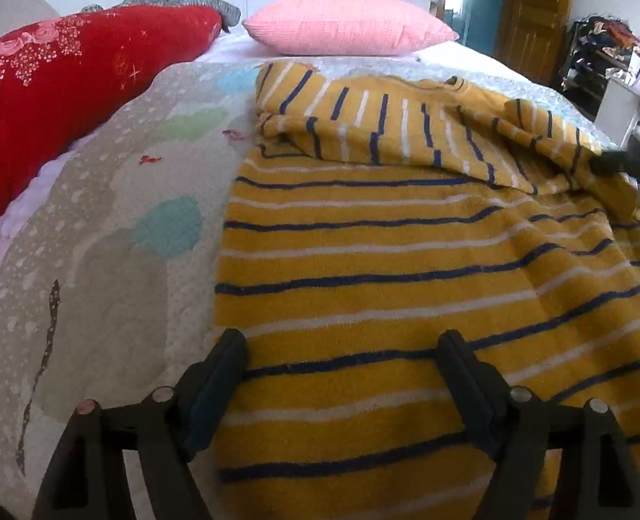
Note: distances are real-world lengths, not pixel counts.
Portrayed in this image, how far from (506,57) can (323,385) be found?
3.369 meters

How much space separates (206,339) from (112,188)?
0.174 metres

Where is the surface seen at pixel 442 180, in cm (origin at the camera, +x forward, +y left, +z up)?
(18.6, -8.4, 5.4)

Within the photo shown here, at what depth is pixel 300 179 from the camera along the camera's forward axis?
0.189 m

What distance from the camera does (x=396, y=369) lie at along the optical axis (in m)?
0.104

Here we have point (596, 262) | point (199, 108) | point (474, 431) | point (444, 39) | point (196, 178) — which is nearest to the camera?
point (474, 431)

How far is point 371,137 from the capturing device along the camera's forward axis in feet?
0.644

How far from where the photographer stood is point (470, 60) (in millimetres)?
572

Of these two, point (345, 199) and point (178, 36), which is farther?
point (178, 36)

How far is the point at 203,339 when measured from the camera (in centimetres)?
11.8

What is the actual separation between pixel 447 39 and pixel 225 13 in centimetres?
93.4

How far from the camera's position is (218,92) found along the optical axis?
33.5 centimetres

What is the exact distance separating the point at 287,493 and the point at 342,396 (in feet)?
0.134

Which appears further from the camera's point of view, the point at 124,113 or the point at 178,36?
the point at 178,36

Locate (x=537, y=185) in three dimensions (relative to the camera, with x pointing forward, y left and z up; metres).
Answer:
(0.182, -0.169, 0.058)

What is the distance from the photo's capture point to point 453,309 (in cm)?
12.2

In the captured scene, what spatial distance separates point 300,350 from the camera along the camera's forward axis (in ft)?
0.365

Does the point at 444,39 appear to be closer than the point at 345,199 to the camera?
No

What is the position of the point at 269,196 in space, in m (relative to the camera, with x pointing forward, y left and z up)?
(0.178, 0.031, 0.039)

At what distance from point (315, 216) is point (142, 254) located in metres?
0.105

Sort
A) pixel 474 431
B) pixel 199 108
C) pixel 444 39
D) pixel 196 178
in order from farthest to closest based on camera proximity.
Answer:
pixel 444 39, pixel 199 108, pixel 196 178, pixel 474 431

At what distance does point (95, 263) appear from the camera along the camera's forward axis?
145mm

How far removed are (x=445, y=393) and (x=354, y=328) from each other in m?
0.045
